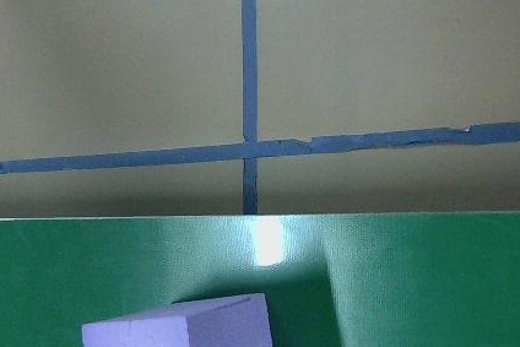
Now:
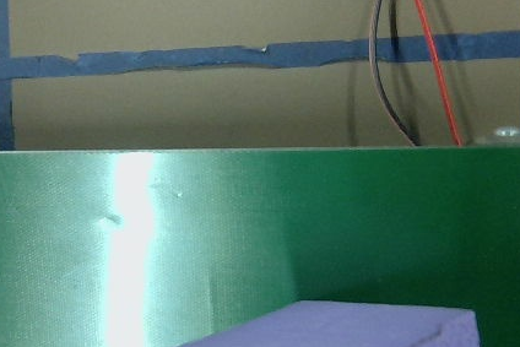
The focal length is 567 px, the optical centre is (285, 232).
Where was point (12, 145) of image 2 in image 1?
[254, 208]
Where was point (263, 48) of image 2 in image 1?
[466, 129]
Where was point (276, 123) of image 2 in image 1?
[477, 188]
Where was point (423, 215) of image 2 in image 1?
out of view
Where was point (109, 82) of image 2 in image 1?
[336, 158]
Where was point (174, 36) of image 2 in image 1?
[390, 121]
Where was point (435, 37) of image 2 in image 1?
out of view
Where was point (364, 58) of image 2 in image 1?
out of view
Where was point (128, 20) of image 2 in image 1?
[352, 110]
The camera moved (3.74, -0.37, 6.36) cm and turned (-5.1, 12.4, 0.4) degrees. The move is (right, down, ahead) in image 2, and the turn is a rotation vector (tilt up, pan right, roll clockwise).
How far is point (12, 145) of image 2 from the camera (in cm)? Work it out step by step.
In image 1: (254, 208)
Lens distortion: small
Corrected for the turn = (254, 208) rotated by (5.1, -12.4, -0.4) degrees = (126, 156)
Shift in x = 126 - 12 = 114 px
Pixels from centre = 126 - 285 = -159 px
Depth = (focal length · move right - pixels from centre · move ahead) / shift = (567 · 3.74 - (-159) · 6.36) / 114 = (2120.58 - (-1011.24)) / 114 = 3131.82 / 114 = 27.5 cm
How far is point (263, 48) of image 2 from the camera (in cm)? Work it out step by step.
In image 1: (466, 129)
Lens distortion: small
Corrected for the turn = (466, 129) rotated by (5.1, -12.4, -0.4) degrees = (339, 81)
Shift in x = 339 - 263 = 76 px
Pixels from centre = 339 - 285 = 54 px
Depth = (focal length · move right - pixels from centre · move ahead) / shift = (567 · 3.74 - 54 · 6.36) / 76 = (2120.58 - 343.44) / 76 = 1777.14 / 76 = 23.4 cm
